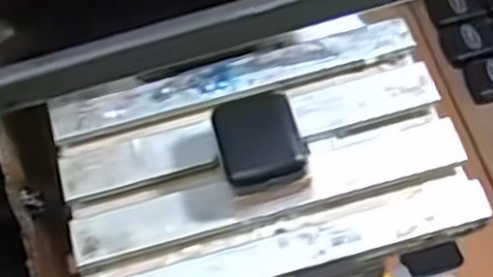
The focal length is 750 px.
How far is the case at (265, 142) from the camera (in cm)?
34.3
